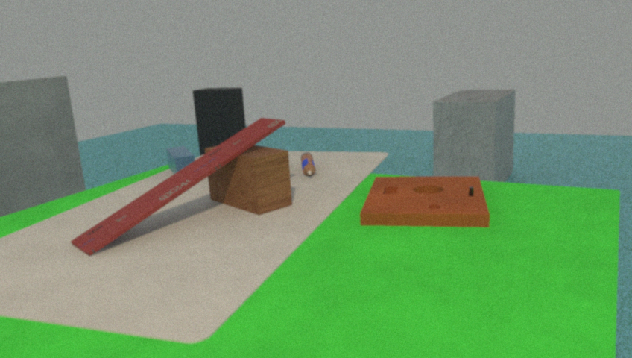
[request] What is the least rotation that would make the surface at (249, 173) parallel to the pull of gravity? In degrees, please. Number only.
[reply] 0
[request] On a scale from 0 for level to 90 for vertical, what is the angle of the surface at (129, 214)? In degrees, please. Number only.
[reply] 20
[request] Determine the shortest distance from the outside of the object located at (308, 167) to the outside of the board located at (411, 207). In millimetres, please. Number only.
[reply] 96
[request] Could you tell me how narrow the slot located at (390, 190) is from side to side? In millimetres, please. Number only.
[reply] 15
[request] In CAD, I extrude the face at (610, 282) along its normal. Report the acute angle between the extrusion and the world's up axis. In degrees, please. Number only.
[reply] 0
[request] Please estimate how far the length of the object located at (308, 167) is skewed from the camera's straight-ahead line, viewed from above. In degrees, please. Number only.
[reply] 2
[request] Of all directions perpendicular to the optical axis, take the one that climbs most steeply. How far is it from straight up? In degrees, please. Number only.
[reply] 14
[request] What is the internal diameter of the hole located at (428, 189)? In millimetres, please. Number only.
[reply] 34
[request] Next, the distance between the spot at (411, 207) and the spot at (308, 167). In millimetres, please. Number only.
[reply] 225
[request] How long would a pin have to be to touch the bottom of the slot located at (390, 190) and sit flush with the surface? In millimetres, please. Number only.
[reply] 7
